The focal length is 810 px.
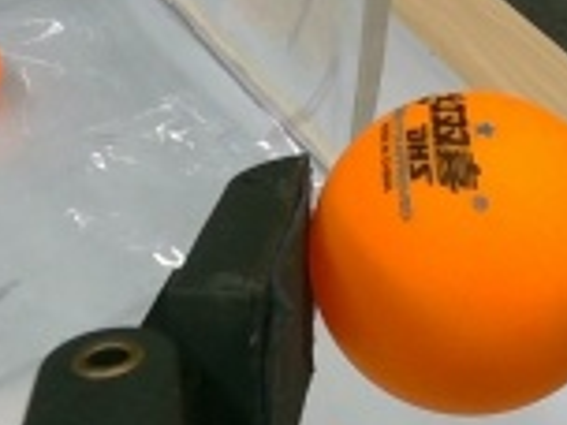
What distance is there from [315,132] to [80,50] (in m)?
0.13

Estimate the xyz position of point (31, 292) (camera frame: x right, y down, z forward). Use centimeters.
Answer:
(-10.1, 3.2, 35.3)

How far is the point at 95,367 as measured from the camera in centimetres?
7.0

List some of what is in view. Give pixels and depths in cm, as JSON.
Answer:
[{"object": "orange ball", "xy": [471, 251], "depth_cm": 8.0}]

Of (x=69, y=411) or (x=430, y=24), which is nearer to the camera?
(x=69, y=411)

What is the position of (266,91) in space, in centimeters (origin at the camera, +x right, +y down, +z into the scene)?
(-0.7, -6.3, 42.2)

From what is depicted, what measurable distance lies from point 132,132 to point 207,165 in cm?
4.1

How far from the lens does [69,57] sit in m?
0.43

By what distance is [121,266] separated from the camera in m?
0.36

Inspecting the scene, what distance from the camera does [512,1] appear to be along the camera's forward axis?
4.972 ft

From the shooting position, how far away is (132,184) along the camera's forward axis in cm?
39.0

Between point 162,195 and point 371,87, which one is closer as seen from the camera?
point 371,87

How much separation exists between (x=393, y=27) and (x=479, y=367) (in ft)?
1.35

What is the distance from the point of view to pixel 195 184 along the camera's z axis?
39.2 centimetres

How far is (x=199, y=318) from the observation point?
2.83 inches

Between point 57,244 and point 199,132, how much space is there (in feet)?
0.29

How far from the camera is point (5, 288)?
1.161 feet
